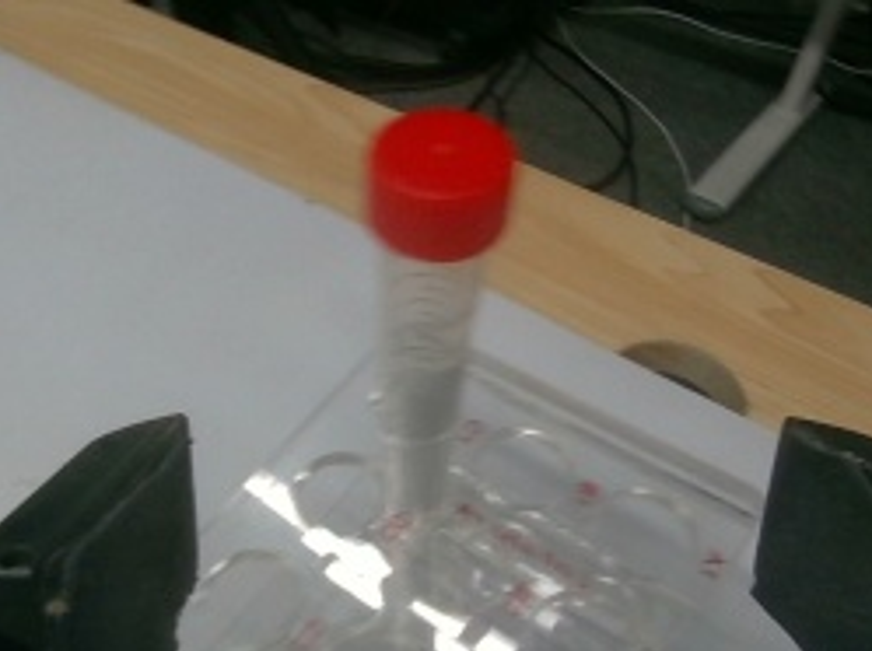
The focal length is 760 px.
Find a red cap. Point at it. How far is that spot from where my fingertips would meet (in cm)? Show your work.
Where the fingertips would meet: pixel (461, 463), depth ≈ 11.2 cm
Red cap: pixel (443, 148), depth ≈ 10.1 cm
Forward = object depth − fingertip depth = 10.1 − 11.2 = -1.1 cm
Right of the fingertips ≈ -0.3 cm
Down from the fingertips ≈ -4.3 cm
Straight-line distance = √(forward² + right² + down²) = √((-1.1)² + (-0.3)² + (-4.3)²) = 4.4 cm
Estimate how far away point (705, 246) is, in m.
0.311
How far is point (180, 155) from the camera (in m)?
0.317
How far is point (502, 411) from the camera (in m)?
0.235
